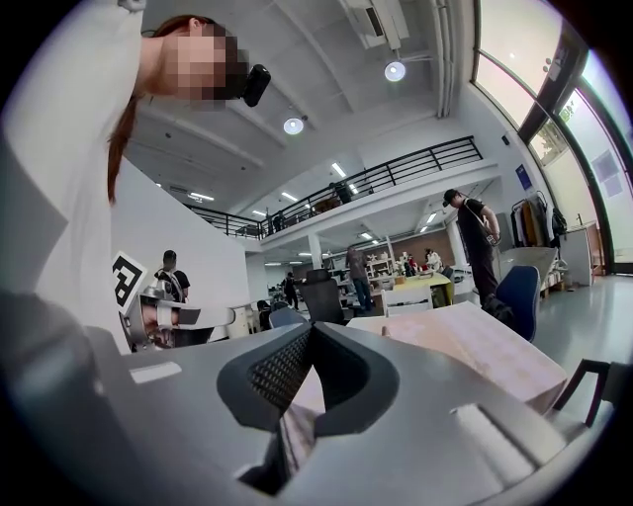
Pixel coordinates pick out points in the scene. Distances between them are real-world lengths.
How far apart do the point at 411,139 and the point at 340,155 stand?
2.632 metres

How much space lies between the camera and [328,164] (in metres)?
5.523

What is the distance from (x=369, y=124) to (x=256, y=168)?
4.554 m

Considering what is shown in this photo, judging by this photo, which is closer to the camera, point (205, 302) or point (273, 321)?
point (273, 321)

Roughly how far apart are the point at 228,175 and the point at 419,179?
678.1 cm

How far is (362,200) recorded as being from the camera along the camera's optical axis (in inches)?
142.42

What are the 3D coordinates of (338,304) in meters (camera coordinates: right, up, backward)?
(0.287, -0.700, -1.812)

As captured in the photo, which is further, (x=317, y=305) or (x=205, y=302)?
(x=205, y=302)

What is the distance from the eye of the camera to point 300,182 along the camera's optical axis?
6238mm

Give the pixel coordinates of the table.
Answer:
[474,345]

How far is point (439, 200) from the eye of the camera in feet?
11.255

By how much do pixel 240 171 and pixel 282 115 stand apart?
285.5cm

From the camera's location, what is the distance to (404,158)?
330.8 cm

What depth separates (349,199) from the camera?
4326 millimetres

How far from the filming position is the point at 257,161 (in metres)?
5.179

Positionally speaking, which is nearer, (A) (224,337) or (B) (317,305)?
(B) (317,305)

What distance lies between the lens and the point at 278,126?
159.35 inches

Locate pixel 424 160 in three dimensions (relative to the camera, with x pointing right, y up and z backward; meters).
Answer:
(2.902, 2.392, -3.096)
